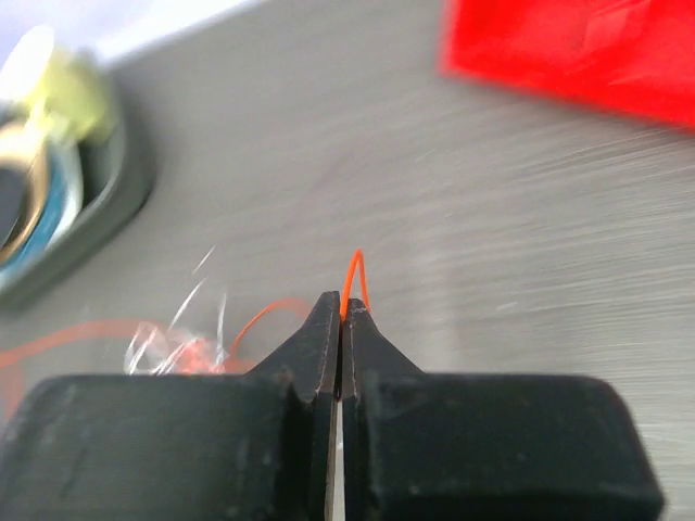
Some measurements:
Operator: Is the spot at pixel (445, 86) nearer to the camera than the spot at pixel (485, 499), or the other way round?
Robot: The spot at pixel (485, 499).
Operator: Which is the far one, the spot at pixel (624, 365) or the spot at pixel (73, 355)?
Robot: The spot at pixel (73, 355).
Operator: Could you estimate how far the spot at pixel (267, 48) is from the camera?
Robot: 49.6 centimetres.
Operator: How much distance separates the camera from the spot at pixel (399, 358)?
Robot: 9.1 centimetres.
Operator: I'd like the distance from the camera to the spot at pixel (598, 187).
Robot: 32.0 centimetres.
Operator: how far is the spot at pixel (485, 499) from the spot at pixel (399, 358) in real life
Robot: 6.2 centimetres.
